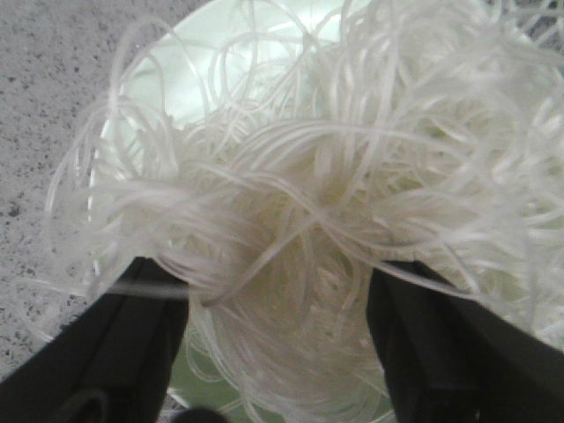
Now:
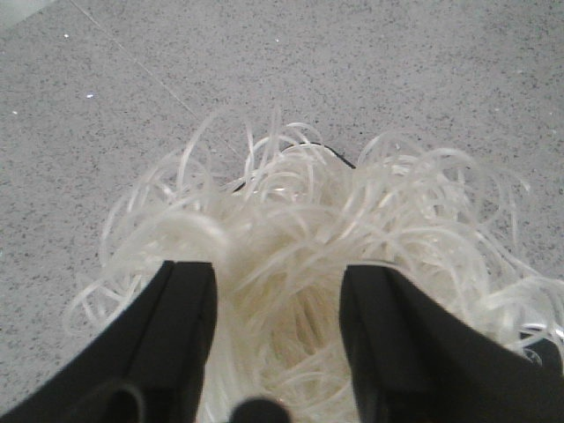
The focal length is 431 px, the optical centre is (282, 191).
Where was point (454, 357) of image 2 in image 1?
on the gripper
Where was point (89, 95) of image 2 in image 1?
out of view
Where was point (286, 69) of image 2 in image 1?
out of view
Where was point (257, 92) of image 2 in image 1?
out of view
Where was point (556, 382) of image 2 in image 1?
on the gripper
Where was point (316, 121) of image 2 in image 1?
out of view
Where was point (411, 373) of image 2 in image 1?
on the gripper
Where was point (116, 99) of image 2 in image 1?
out of view
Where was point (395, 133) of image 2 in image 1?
out of view
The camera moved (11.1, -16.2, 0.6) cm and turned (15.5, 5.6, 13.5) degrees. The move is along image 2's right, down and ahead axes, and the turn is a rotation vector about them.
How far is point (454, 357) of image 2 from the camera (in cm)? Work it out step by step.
Match in image 1: it moves with the camera, so can't triangulate
Depth by eye ≈ 7.3 cm
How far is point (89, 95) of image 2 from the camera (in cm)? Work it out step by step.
Match in image 1: out of view, so can't triangulate
Depth by eye ≈ 33.2 cm
